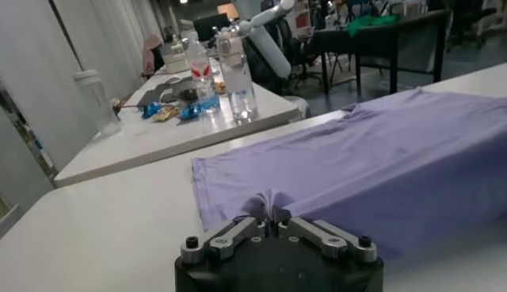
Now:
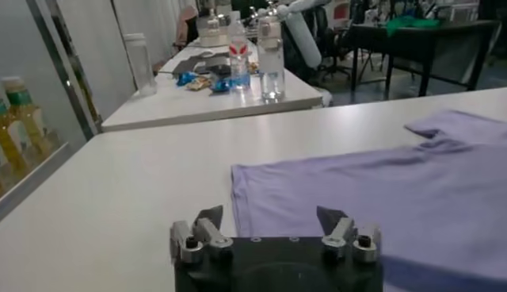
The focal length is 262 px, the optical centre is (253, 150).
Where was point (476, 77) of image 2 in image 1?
[440, 64]
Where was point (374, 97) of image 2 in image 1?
[348, 97]
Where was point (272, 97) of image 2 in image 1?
[245, 116]
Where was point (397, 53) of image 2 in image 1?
[362, 52]
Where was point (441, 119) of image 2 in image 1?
[429, 114]
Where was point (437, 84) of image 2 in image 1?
[405, 76]
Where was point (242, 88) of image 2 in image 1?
[211, 111]
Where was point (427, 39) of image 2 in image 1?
[388, 34]
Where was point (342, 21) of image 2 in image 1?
[305, 29]
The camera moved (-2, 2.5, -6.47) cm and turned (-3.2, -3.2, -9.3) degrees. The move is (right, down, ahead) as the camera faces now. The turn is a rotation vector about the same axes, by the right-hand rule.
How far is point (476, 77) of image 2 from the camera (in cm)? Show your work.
Same point in image 1: (440, 64)
Lens distortion: small
Without the rotation = (440, 64) rotated by (3.2, 3.2, 9.3) degrees = (480, 78)
Shift in x = 480 - 476 = 4 px, too small to triangulate
Depth by eye ≈ 222.1 cm
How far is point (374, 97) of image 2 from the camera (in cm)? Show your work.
Same point in image 1: (348, 97)
Lens distortion: small
Without the rotation = (348, 97) rotated by (3.2, 3.2, 9.3) degrees = (375, 98)
Shift in x = 375 - 374 = 1 px, too small to triangulate
Depth by eye ≈ 304.3 cm
